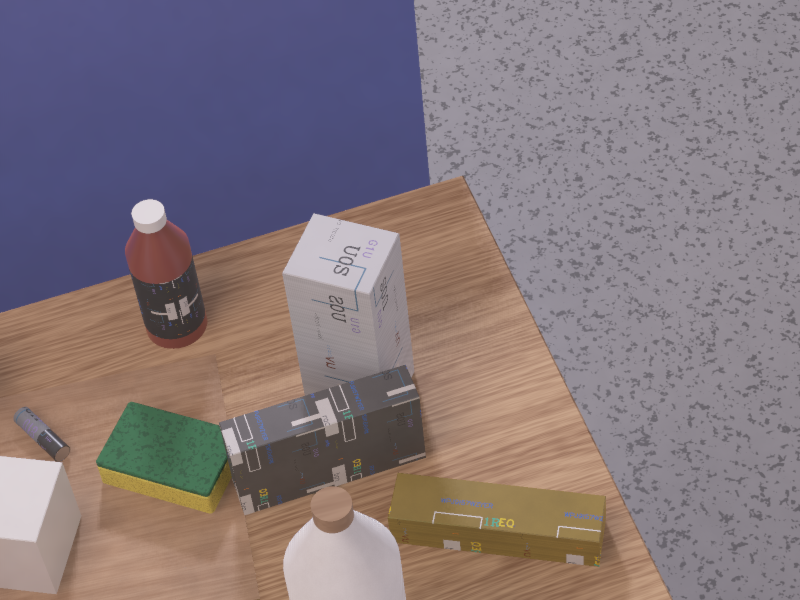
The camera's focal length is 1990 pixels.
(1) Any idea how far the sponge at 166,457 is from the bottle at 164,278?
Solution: 0.17 meters
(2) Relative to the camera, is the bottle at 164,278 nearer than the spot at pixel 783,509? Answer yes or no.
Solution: yes
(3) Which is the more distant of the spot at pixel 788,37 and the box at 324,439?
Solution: the spot at pixel 788,37
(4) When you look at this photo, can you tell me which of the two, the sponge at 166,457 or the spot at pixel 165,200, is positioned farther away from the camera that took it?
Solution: the spot at pixel 165,200
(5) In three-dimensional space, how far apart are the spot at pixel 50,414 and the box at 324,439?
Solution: 0.30 meters
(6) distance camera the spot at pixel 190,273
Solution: 1.87 meters
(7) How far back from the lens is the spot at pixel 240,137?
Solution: 2.14 meters
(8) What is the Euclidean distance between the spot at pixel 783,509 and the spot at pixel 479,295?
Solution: 0.89 meters
